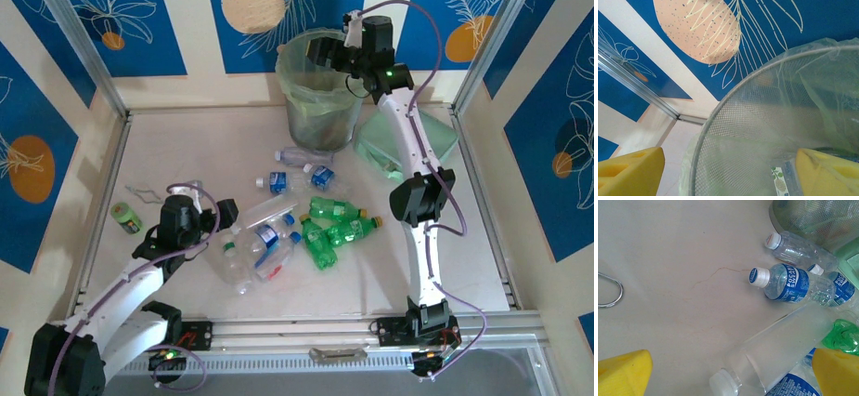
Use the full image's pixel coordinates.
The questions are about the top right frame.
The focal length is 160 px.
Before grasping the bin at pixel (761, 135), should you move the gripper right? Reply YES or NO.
YES

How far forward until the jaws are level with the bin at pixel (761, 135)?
Along where the gripper points, the separation between its tips and the bin at pixel (761, 135) is 6.0 inches.

